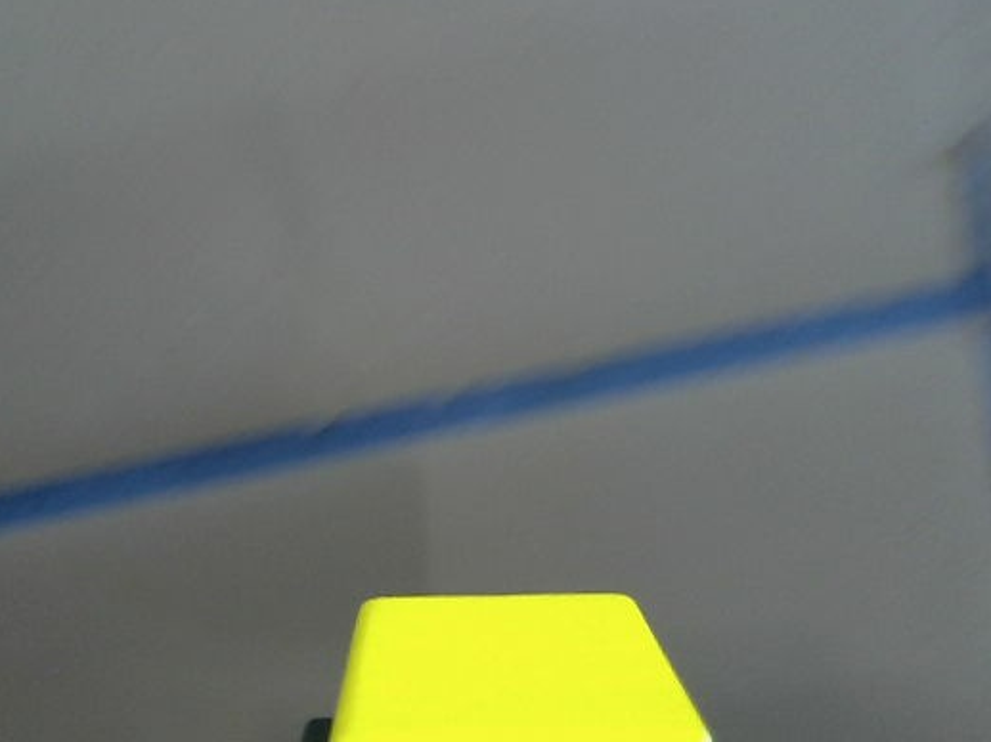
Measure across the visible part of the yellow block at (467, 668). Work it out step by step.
Physical span ≈ 4.8 cm
Edge pixels: (347, 668), (670, 668)
Apparent span = 670 - 347 = 323 px
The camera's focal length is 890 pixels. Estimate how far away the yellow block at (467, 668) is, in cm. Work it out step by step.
Depth = focal length × physical span / apparent span = 890 × 4.8 / 323 = 13.2 cm
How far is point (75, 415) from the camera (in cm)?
19.9
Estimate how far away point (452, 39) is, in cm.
19.6
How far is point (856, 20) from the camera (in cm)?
19.3
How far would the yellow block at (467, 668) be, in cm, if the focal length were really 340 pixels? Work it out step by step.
Depth = focal length × physical span / apparent span = 340 × 4.8 / 323 = 5.1 cm
